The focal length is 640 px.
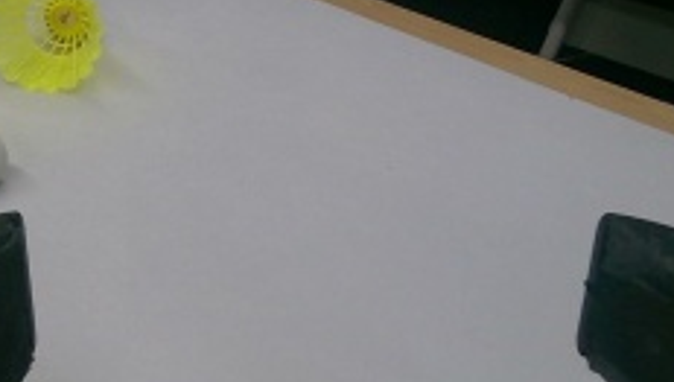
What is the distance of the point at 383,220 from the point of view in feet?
0.97

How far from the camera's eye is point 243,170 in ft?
1.00

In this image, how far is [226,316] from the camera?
23.0 cm

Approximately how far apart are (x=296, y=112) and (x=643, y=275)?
0.28 meters

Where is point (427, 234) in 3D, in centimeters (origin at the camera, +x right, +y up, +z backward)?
(4.0, -2.0, -29.4)

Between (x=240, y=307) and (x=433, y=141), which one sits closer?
(x=240, y=307)

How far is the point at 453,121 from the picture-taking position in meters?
0.38

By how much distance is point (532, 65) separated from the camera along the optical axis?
20.38 inches

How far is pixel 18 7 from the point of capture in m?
0.30

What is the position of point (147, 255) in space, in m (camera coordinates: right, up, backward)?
(-0.076, -0.026, -0.245)

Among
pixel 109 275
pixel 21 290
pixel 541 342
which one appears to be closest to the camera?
pixel 21 290

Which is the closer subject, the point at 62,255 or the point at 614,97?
the point at 62,255

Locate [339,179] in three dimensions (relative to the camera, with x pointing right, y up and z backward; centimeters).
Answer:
(0.1, 0.6, -31.4)

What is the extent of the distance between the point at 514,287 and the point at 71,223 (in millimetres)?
187

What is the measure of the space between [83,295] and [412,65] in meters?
0.28

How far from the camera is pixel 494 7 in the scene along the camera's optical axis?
1.73 meters

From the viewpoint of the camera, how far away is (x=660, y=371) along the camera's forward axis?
0.273 ft

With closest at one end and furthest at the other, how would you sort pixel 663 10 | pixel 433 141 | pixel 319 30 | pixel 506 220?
1. pixel 506 220
2. pixel 433 141
3. pixel 319 30
4. pixel 663 10

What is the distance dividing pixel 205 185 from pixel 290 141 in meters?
0.06

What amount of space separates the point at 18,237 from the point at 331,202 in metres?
0.22

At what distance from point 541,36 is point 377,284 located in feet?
5.32

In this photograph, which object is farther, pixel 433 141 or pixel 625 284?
pixel 433 141

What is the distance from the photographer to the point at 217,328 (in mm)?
225
